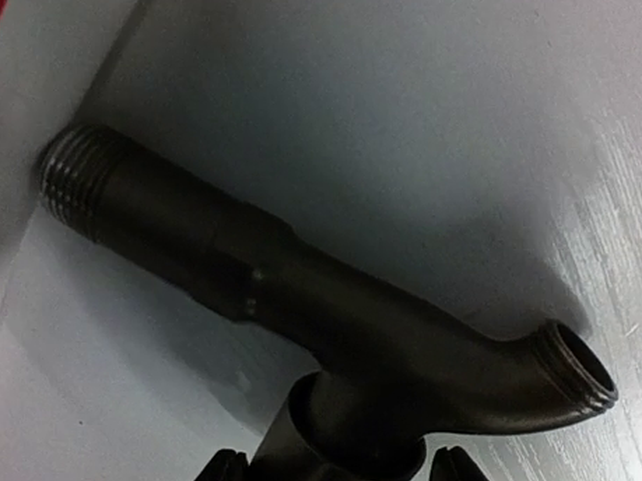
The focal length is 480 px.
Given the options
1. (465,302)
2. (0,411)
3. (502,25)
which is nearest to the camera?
(502,25)

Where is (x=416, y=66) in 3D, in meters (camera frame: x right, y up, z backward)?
(0.014, 0.026, -0.069)

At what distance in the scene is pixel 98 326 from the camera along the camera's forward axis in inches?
4.56

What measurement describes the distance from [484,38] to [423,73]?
1.1 centimetres

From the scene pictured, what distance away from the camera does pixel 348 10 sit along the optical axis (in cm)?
6.7

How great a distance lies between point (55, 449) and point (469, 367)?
0.173 metres

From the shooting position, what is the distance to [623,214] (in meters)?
0.070

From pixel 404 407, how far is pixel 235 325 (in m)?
0.042

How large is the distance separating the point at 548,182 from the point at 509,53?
2.2 centimetres

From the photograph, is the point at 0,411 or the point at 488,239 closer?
the point at 488,239

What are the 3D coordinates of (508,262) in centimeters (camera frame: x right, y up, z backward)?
(3.3, -0.4, -8.0)

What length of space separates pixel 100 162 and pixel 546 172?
7.6cm

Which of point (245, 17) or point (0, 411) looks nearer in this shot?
point (245, 17)

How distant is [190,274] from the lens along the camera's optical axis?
7.8cm

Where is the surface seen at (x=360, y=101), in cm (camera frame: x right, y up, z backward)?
(0.6, 2.2, -7.4)

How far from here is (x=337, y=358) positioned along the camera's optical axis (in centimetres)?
7.8

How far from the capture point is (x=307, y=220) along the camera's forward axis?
8.6 cm

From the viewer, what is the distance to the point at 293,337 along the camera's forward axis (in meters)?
0.080

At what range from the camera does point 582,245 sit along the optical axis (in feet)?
0.245

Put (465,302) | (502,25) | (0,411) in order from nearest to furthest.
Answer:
(502,25)
(465,302)
(0,411)

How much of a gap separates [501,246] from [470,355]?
0.019m

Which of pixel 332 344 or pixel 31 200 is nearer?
pixel 332 344

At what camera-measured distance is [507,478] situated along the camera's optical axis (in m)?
0.106
